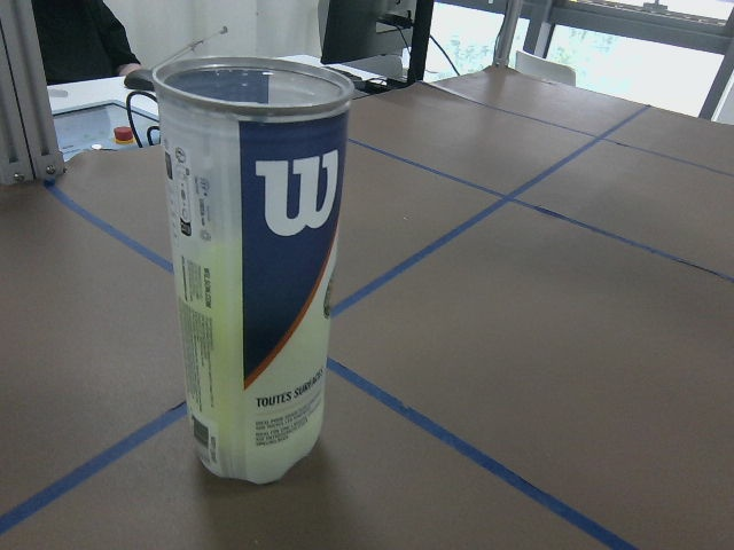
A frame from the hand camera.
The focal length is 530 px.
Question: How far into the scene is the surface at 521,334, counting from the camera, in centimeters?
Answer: Around 44.2 centimeters

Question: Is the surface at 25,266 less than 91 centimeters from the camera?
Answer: Yep

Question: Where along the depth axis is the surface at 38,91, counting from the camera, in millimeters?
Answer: Around 533 millimeters

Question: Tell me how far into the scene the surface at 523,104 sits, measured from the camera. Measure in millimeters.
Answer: Around 1093 millimeters

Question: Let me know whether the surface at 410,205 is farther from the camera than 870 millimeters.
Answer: Nope

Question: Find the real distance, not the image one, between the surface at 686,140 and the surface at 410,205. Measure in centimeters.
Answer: Around 69.4 centimeters

